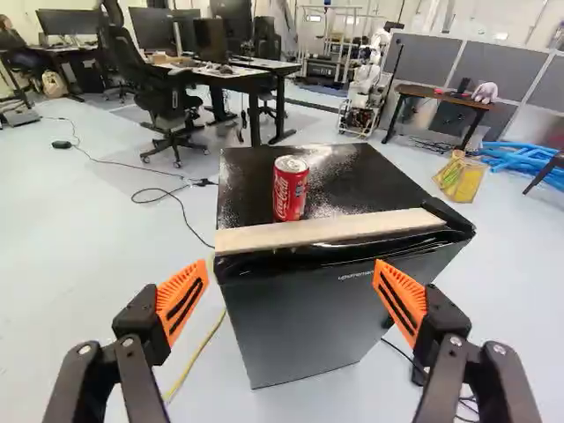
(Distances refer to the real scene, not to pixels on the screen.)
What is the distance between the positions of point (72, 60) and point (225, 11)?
367.8cm

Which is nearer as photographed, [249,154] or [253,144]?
[249,154]

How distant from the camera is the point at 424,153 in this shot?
2.769 metres

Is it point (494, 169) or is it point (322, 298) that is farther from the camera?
point (494, 169)

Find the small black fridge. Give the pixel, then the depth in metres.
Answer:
[300,326], 0.487 metres

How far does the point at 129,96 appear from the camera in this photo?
3.862 meters

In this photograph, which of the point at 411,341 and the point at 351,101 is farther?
the point at 351,101

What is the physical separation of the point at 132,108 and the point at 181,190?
107.72 inches

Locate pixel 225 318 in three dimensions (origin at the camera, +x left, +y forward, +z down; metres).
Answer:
(0.308, 0.997, 0.471)

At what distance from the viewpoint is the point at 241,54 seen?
2.135 meters

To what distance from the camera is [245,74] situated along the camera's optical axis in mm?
1534

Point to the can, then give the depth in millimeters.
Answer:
(290,189), 360 millimeters

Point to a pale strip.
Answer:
(331, 230)

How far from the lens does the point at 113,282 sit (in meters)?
1.100

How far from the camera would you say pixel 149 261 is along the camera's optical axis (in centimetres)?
121.6

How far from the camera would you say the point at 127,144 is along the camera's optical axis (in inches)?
91.76

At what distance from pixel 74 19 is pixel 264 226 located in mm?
4853

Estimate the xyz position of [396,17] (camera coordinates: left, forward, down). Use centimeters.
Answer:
(-263.0, 508.1, -501.3)

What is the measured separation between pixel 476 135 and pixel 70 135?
5022 millimetres

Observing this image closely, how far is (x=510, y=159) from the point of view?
240.4cm
